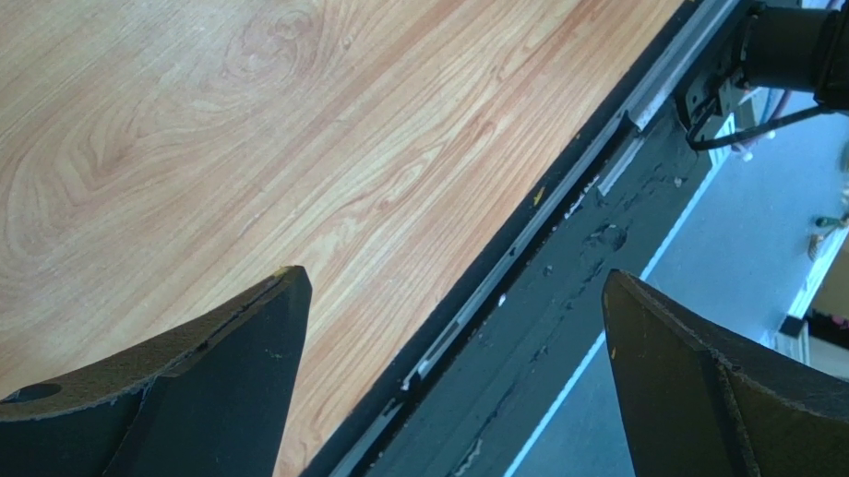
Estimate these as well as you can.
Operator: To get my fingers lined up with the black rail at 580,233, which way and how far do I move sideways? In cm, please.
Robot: 8.2 to the right
